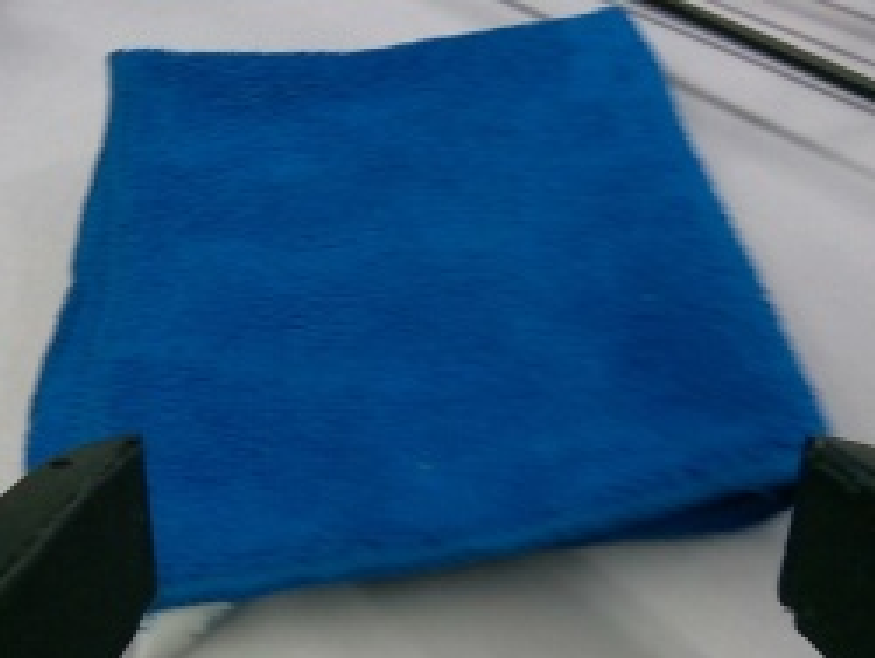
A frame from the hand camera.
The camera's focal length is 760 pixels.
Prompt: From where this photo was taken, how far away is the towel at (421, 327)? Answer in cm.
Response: 16.4

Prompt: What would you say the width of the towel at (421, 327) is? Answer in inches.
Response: 6.1

